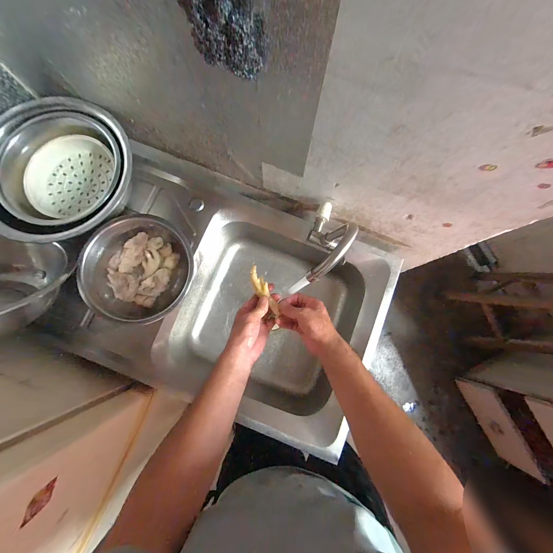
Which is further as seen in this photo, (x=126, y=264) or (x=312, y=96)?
(x=126, y=264)

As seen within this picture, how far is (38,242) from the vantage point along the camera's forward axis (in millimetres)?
506

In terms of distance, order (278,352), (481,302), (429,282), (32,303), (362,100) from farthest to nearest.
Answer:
1. (429,282)
2. (481,302)
3. (278,352)
4. (32,303)
5. (362,100)

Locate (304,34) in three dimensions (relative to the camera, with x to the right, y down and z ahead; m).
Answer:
(0.030, -0.261, 0.265)

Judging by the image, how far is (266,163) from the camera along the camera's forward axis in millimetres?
520

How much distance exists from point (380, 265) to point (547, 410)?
0.994m

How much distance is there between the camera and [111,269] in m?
0.568

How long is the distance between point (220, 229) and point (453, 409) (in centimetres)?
168.7

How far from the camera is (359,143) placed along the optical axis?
14.61 inches

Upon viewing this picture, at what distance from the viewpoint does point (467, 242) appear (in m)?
0.498

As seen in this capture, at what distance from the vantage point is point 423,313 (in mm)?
1692

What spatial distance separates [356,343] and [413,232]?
29.1 cm

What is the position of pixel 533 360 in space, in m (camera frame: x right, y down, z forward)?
(1.125, 0.368, 1.077)

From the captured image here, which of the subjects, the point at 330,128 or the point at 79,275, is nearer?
the point at 330,128

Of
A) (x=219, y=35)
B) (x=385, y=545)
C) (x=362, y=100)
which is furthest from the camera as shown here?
(x=385, y=545)

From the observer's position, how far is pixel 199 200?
64.0 cm

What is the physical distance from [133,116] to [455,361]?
190.2cm

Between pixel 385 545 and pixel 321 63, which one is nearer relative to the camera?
pixel 321 63

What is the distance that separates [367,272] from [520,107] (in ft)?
1.343

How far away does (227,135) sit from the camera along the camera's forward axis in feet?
1.590

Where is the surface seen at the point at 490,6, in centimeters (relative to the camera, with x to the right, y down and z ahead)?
(17.4, -22.0, 20.1)

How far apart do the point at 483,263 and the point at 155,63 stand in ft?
6.013

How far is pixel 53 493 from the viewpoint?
37.1 centimetres
